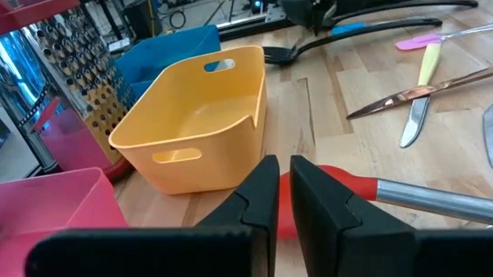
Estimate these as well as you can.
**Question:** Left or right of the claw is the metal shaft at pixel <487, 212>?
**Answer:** right

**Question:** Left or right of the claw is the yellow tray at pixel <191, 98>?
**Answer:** left

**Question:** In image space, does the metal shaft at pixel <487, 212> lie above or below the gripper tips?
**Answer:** below

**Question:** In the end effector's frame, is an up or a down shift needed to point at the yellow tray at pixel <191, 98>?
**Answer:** down

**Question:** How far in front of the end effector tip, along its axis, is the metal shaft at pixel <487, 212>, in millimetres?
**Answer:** around 54 millimetres

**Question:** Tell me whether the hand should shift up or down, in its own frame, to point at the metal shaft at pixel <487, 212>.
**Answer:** down

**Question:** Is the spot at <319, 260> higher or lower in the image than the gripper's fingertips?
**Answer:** lower

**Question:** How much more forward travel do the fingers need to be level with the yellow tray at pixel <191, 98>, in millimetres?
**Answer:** around 325 millimetres

